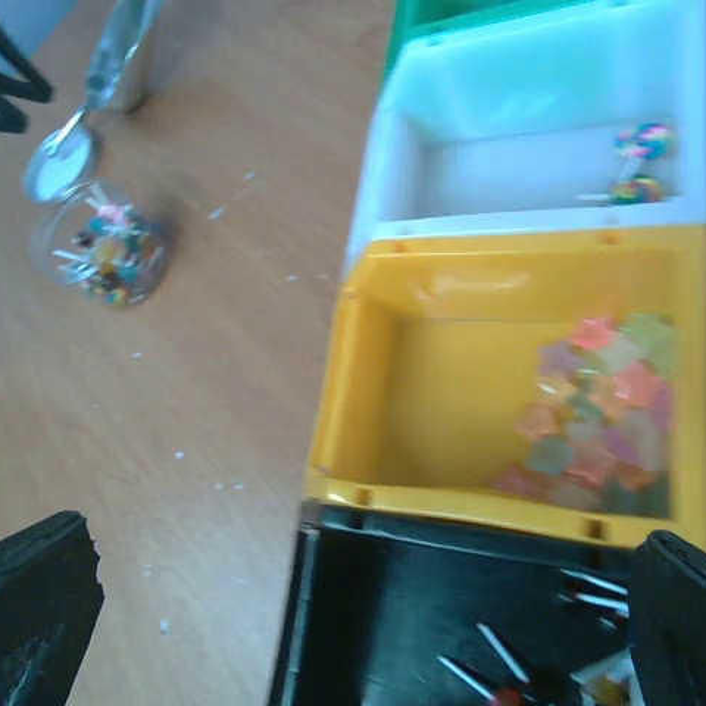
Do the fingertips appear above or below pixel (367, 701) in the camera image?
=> above
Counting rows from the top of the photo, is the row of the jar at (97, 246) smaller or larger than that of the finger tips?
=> smaller
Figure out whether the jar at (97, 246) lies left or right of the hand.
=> left
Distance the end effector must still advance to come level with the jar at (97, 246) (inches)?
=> 13.4 inches
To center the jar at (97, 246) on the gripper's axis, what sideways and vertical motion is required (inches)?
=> left by 7.9 inches; down by 1.6 inches
